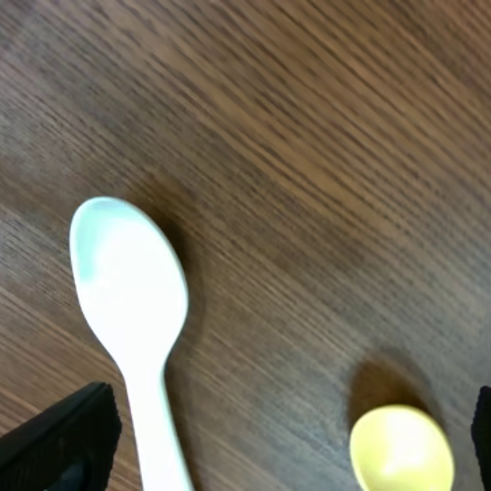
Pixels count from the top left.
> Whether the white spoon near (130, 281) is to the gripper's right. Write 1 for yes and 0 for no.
0
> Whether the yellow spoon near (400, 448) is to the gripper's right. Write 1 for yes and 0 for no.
1
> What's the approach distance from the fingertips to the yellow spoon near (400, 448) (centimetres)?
Approx. 3.9 centimetres
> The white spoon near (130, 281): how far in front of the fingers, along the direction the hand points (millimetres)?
Approx. 40 millimetres
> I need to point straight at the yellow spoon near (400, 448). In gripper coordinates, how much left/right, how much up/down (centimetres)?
Right: 3.7 centimetres and down: 5.8 centimetres
